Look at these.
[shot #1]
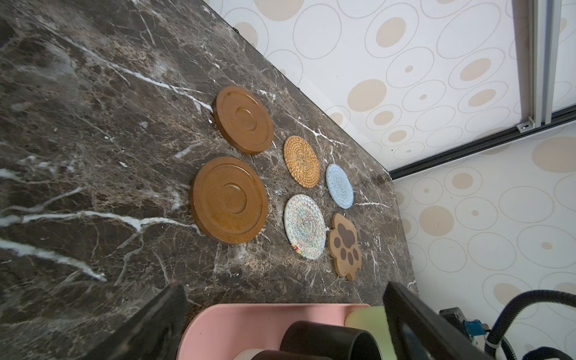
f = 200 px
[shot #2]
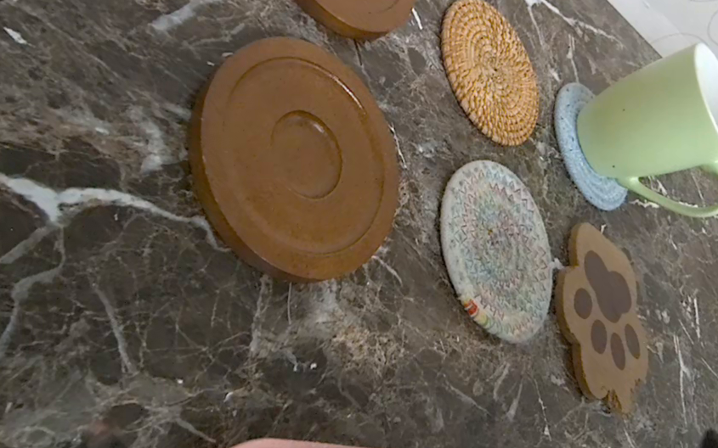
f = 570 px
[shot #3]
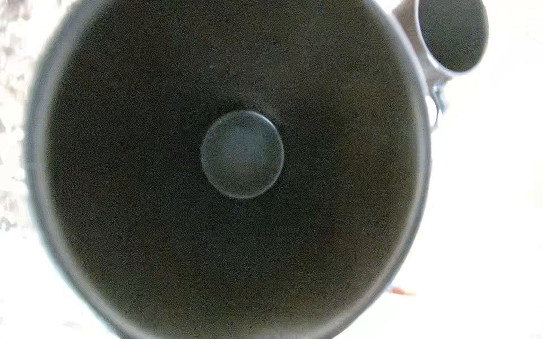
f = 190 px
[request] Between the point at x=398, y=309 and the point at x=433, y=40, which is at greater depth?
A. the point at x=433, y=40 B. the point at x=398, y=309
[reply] B
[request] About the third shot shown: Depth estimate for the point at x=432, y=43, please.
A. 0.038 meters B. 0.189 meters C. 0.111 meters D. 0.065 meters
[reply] B
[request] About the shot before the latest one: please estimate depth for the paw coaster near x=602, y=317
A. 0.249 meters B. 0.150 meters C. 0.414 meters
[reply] C
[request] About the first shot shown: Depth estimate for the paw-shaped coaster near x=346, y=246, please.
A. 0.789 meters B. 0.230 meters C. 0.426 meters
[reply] C
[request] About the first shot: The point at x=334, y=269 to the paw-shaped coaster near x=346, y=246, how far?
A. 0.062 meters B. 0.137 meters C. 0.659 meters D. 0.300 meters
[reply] A
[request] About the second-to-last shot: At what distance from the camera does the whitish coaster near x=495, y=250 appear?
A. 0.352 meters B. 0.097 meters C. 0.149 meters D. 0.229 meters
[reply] A
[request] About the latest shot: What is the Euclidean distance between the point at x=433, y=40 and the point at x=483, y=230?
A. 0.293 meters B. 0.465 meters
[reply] A
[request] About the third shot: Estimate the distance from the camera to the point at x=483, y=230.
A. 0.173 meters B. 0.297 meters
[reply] B
